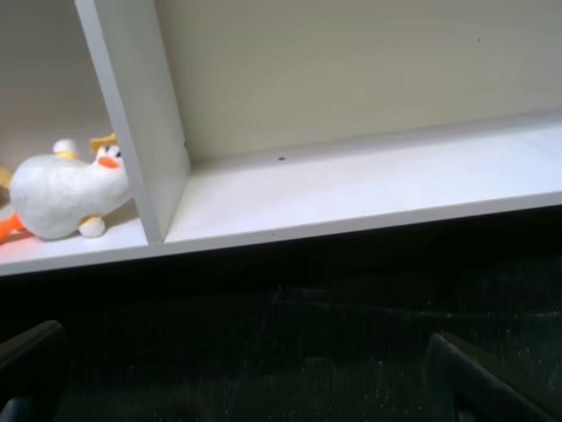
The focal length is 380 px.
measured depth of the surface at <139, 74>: 30.7cm
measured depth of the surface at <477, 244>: 41.6cm
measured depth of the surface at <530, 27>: 46.3cm
